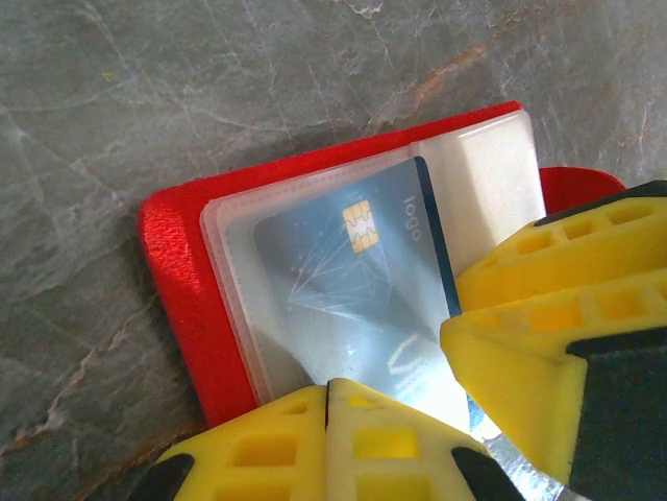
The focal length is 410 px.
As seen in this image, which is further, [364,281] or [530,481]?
[530,481]

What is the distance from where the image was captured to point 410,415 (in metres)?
0.073

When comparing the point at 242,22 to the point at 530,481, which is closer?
the point at 242,22

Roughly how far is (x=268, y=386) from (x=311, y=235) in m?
0.033

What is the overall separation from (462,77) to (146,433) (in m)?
0.148

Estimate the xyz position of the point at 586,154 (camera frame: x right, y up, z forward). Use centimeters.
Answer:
(14.0, 5.2, 22.0)

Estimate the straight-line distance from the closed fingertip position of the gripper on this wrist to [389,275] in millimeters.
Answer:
34

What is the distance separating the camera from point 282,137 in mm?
99

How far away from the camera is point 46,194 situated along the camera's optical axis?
6.9 centimetres

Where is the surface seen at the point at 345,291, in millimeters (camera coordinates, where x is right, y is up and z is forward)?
(4, -9, 96)

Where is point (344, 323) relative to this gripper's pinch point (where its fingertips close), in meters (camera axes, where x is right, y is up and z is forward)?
(0.003, 0.018, 0.003)

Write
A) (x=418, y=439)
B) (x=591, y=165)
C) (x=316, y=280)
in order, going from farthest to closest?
1. (x=591, y=165)
2. (x=316, y=280)
3. (x=418, y=439)

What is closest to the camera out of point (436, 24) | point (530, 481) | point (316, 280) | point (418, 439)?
point (418, 439)

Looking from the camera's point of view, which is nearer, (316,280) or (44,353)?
(44,353)

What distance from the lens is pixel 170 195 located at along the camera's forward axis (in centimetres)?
7.5

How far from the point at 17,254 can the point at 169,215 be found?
0.080 ft

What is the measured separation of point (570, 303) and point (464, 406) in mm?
48

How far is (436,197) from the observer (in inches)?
4.52

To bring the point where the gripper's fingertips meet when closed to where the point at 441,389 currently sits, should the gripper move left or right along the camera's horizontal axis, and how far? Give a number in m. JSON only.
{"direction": "right", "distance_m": 0.031}

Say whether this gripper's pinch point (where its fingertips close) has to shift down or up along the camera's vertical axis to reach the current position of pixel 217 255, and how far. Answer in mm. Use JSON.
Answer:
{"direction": "up", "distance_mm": 34}

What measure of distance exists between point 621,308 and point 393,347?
1.99 inches

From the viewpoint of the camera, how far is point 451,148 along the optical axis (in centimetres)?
12.0

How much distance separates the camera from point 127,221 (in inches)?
3.02

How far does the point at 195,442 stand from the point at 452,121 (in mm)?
112

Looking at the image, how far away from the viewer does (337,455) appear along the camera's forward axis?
6.1 centimetres

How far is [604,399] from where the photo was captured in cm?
7.6

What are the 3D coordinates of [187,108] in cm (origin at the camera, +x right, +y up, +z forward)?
(-2.9, 3.0, 8.5)
